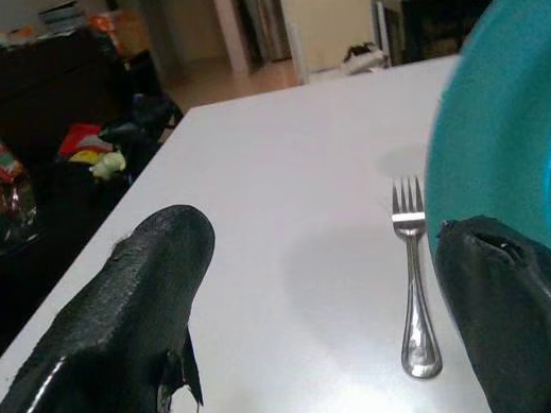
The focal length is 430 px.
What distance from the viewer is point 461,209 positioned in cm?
15.9

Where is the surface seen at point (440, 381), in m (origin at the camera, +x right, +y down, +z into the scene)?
(0.083, 0.088, 0.215)

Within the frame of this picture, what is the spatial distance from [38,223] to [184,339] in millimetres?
1093

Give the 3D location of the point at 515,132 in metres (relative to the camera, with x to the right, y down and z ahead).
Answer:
(0.086, -0.027, 0.150)

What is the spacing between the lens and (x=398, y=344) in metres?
0.240

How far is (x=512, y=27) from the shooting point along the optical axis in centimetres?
13.9

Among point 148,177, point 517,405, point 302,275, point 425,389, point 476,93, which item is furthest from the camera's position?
point 148,177

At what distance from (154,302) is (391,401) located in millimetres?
182

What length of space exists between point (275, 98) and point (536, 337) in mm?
728

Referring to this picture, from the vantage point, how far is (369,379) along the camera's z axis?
227 mm

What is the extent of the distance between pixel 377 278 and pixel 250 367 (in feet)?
0.334

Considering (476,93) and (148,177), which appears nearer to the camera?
(476,93)

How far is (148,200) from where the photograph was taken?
50.1 cm

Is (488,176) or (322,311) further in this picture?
(322,311)

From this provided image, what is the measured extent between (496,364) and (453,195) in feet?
0.304

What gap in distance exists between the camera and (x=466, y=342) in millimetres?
90

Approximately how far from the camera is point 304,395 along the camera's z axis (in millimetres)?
229

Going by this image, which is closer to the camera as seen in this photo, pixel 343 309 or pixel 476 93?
pixel 476 93

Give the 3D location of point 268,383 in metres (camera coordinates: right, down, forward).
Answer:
(-0.004, 0.098, 0.241)

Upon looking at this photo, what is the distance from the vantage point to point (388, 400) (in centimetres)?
21.4

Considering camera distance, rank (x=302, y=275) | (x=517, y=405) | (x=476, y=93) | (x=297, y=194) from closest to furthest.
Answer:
1. (x=517, y=405)
2. (x=476, y=93)
3. (x=302, y=275)
4. (x=297, y=194)

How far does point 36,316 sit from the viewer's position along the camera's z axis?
1.165ft

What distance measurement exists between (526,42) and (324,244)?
0.727 ft
